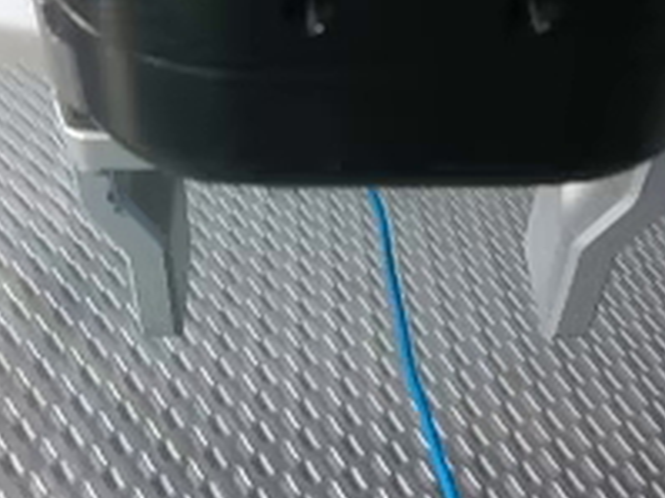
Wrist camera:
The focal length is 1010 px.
**Question:** What's the z-distance of the point at (329,305) from the camera, in mm? Tell me briefly.
**Answer:** 540 mm from the camera.

**Question:** If I'm looking through this camera, how far away is the point at (436,376), in mm? Tell me briefly.
**Answer:** About 505 mm.

**Question:** What is the distance between the camera and the point at (589,426), in mm? Tell me briefly.
**Answer:** Looks like 498 mm.

**Question:** what's the real distance the point at (335,329) to the point at (205,192)
(in mm) Answer in a sentence.
**Answer:** It's about 142 mm.

**Question:** What depth would a depth sensor at the camera report for the point at (335,329), in mm? Tell me briefly.
**Answer:** About 523 mm.

**Question:** Depth reading at the point at (205,192), in mm? Tell me briefly.
**Answer:** Depth: 614 mm.

**Question:** What is the distance between the point at (436,376) and the point at (329,305), measured point to point, in mm? Tell me briefly.
**Answer:** About 71 mm apart.

**Question:** What's the depth to the point at (339,302), in mm? Tell me briefly.
**Answer:** About 544 mm from the camera.

